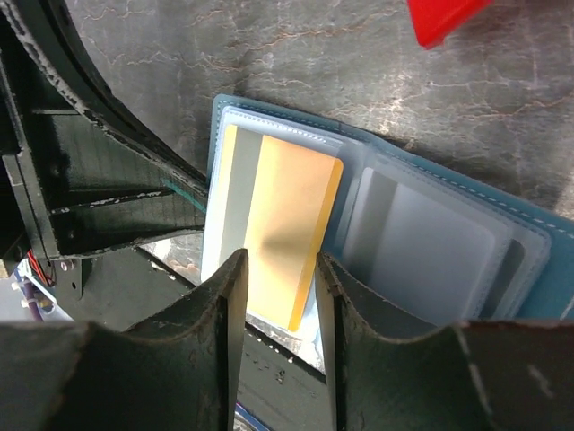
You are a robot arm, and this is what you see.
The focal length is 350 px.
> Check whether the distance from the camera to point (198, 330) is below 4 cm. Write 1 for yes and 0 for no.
0
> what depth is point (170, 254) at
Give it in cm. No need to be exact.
23
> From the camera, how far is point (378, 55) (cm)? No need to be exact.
13
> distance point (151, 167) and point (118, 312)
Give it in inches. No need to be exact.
7
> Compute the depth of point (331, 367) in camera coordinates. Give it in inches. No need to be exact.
4
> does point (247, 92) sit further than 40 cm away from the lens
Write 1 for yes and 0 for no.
0
